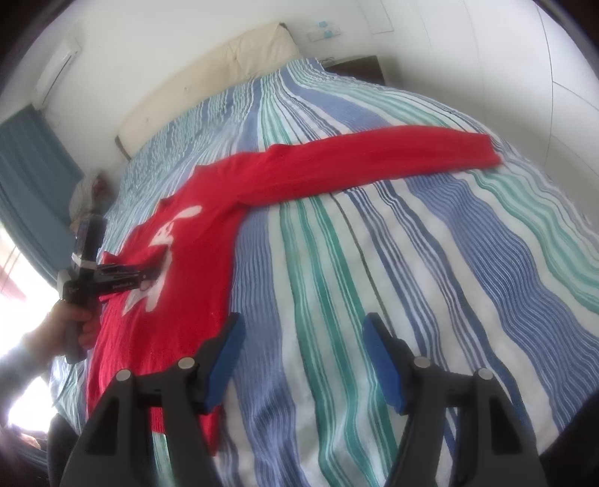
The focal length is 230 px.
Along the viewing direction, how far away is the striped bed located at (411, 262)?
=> 0.164m
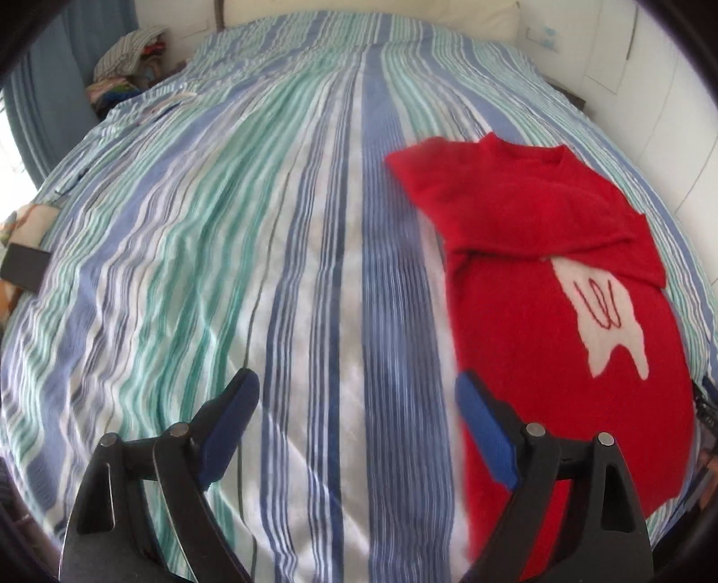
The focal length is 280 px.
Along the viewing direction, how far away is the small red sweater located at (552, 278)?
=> 0.194m
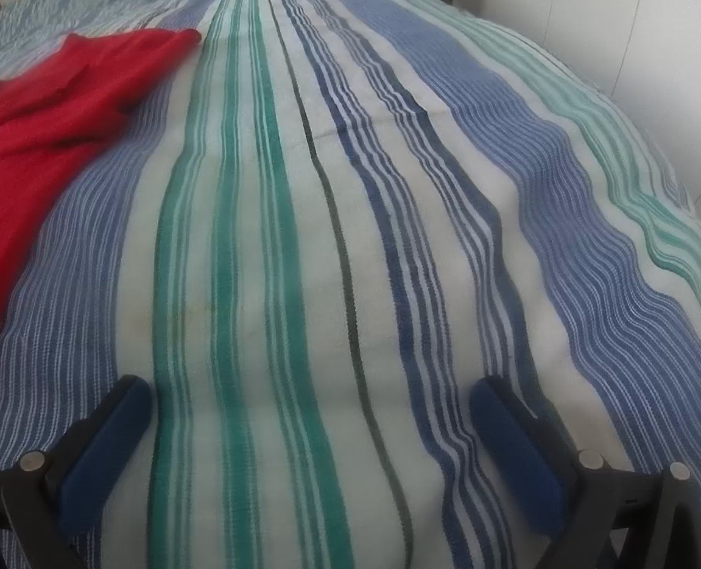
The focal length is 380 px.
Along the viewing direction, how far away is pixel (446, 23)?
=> 0.261m
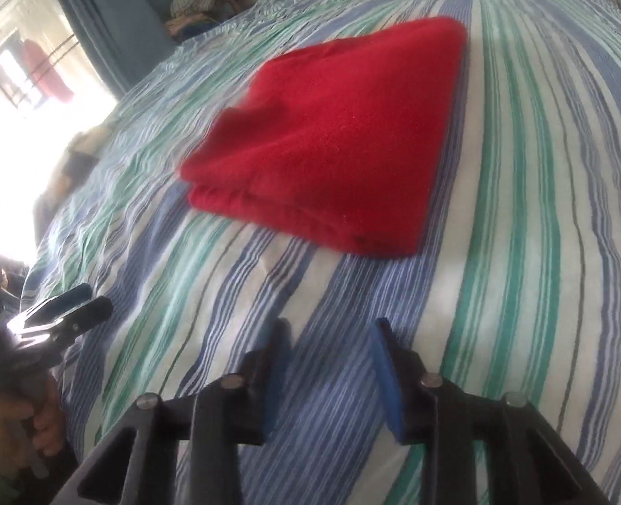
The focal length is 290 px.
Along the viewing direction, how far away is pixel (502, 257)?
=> 0.110m
